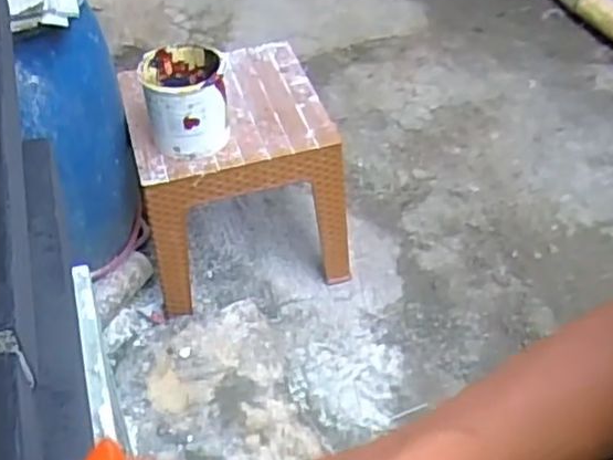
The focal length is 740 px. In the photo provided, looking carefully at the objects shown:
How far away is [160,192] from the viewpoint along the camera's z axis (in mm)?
1586

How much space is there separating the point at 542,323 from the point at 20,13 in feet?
4.615

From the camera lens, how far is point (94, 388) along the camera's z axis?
1.095m

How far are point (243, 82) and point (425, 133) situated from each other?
958 millimetres

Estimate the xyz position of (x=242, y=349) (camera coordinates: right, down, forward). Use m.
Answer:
(-0.153, 0.285, 1.768)

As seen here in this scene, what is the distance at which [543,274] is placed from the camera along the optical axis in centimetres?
204.6

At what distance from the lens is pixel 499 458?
0.353 m

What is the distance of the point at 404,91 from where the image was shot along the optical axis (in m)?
2.750

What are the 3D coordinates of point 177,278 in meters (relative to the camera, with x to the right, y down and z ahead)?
(-0.310, 0.115, 1.777)

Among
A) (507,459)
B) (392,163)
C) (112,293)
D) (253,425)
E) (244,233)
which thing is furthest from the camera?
(392,163)

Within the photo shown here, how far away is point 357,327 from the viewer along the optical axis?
189.7 centimetres

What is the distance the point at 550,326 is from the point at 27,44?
1.384 m

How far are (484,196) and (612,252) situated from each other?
1.346 feet

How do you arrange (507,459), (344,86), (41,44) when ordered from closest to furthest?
(507,459) → (41,44) → (344,86)

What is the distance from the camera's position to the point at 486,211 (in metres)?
2.247

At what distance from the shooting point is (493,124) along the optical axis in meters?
2.593

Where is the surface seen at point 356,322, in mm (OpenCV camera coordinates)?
(127, 236, 1907)

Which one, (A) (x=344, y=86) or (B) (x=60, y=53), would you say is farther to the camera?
(A) (x=344, y=86)

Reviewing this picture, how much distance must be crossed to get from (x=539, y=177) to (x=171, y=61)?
131.3 cm

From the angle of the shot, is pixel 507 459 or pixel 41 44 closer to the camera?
pixel 507 459

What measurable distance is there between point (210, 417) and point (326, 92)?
1.398 meters

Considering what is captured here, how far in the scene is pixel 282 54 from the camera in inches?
77.39
